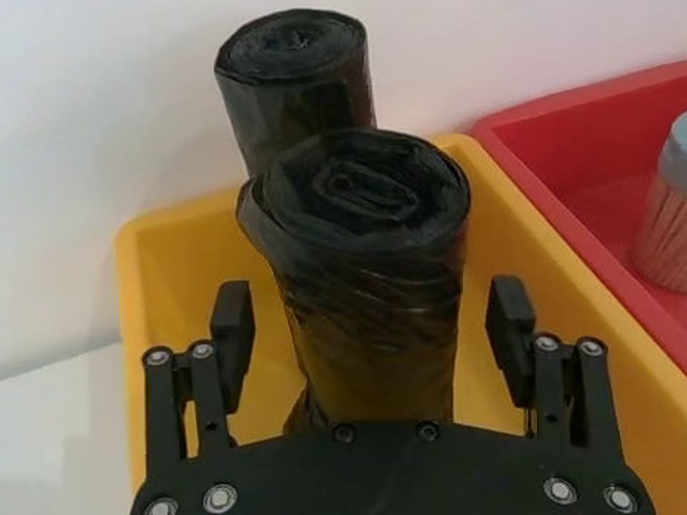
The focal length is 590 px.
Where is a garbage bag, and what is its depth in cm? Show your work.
Location: (291, 70)
Edge pixels: (226, 107), (367, 56)
Span in the image = sqrt((367 - 226)^2 + (107 - 56)^2) = 150 px
Actual span ≈ 4.7 cm
Depth = focal length * actual span / span in the image = 590 * 4.7 / 150 = 18.5 cm
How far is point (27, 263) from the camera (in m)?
0.292
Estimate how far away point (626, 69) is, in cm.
34.4
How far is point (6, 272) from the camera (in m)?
0.291
